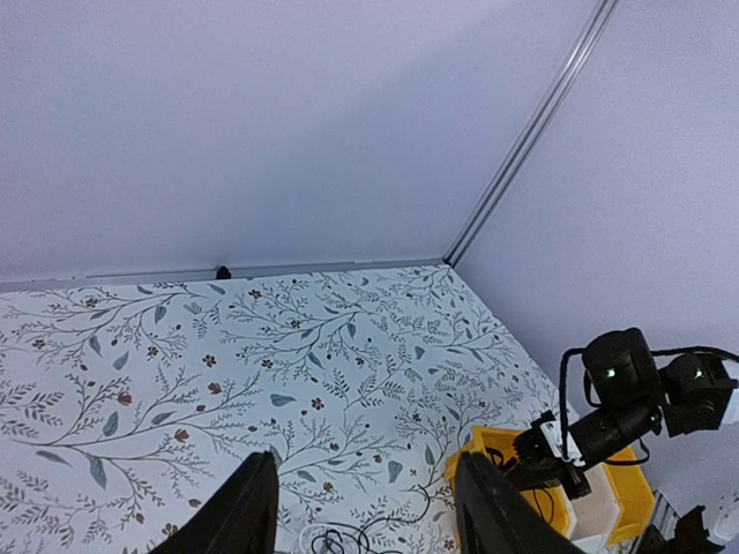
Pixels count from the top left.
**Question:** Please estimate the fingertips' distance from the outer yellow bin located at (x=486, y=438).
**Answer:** The gap is 402 mm.

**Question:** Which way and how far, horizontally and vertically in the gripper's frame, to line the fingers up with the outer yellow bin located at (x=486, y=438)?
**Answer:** You'd move 146 mm right and 284 mm down.

